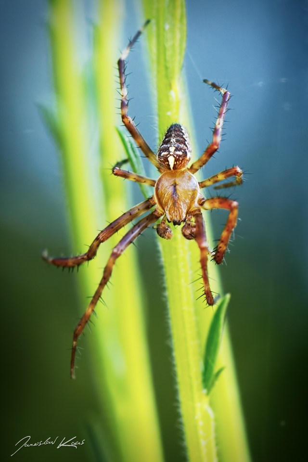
lens-to-green leaf tip seen at (214, 344) distance: 4.0 centimeters
the green leaf tip seen at (214, 344) → the spot at pixel (64, 55) length: 2.4 centimeters
range the spot at pixel (33, 303) to the spider seen at (165, 196): 2.9 centimeters
